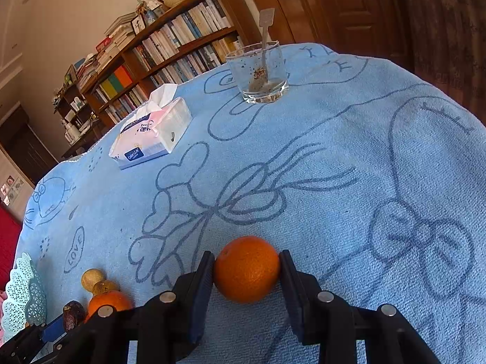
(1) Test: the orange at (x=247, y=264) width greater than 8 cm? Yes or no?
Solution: No
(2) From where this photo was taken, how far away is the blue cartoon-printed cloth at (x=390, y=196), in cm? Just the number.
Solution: 12.0
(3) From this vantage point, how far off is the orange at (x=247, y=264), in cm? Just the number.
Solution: 10.3
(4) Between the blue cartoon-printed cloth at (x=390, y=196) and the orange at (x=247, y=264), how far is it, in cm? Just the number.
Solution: 10.3
